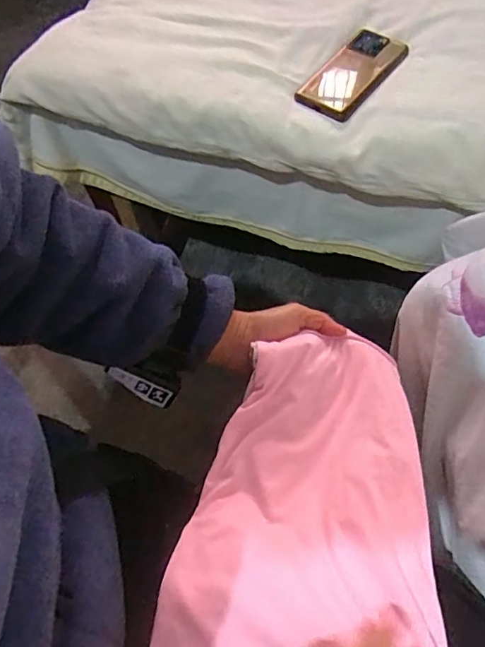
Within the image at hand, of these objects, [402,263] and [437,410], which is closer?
[437,410]

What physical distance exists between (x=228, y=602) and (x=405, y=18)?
27.50 inches

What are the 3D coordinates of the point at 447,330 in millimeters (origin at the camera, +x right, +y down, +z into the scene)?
(196, 6, 465)

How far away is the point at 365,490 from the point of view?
0.403m

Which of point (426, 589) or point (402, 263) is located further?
point (402, 263)

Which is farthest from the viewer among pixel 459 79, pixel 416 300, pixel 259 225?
pixel 259 225

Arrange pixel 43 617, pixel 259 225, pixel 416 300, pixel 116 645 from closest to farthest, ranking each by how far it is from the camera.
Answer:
pixel 43 617, pixel 116 645, pixel 416 300, pixel 259 225

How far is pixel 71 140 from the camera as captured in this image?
746mm

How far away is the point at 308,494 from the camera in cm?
41.9

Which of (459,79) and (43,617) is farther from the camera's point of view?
(459,79)

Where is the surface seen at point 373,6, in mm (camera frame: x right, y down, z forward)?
(183, -442, 663)

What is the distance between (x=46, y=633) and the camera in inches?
10.06

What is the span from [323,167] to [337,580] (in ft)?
1.453

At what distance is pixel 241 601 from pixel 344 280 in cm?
74.9

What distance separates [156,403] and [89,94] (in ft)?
1.318

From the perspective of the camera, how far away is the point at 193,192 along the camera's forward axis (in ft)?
2.498

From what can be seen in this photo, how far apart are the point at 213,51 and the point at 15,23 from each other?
1217mm

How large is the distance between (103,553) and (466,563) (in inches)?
11.54

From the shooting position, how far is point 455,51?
60.5 centimetres

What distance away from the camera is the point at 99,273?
38.6 cm

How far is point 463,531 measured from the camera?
425mm

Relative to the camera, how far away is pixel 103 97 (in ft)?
2.057

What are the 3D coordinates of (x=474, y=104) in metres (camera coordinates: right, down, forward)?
(0.276, -0.261, 0.562)
